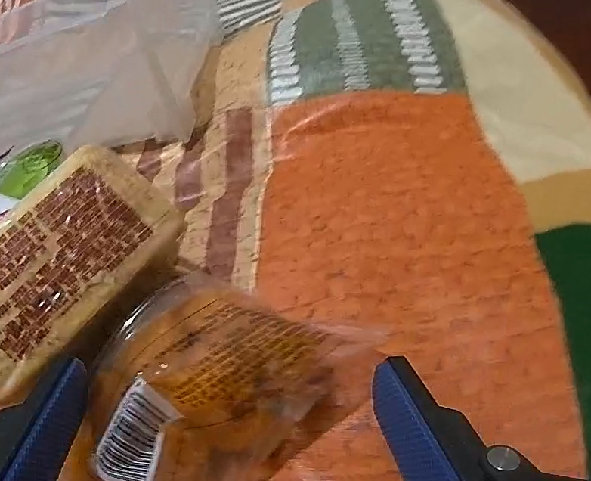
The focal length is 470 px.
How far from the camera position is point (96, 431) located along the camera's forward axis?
97mm

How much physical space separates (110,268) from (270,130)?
0.122 meters

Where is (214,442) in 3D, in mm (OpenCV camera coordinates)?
(-19, 50, 106)

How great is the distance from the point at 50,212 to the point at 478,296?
130mm

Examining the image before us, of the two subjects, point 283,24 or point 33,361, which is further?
point 283,24

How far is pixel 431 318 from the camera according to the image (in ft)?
0.455

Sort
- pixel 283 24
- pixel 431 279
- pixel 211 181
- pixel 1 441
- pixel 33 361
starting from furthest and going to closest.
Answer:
pixel 283 24 → pixel 211 181 → pixel 431 279 → pixel 33 361 → pixel 1 441

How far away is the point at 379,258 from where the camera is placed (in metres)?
0.158

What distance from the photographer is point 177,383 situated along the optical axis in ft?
0.331

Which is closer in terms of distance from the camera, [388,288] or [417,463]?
[417,463]

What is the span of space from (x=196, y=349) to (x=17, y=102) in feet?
0.595

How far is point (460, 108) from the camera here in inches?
8.19

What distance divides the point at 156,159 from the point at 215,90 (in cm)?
5.2

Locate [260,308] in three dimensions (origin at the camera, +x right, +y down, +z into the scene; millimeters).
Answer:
(-9, 18, 121)

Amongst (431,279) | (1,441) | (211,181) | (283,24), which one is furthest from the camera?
(283,24)

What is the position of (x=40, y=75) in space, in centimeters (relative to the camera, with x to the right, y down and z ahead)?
(-12.2, -8.2, 19.4)

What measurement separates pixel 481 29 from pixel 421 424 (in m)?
0.227

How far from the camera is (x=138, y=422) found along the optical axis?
94 mm

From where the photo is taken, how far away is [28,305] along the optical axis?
10.5 cm

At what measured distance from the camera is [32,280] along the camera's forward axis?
10.7 cm

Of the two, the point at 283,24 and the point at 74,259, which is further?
the point at 283,24

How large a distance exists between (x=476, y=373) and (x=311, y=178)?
0.104 m

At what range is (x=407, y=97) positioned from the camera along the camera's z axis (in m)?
0.213
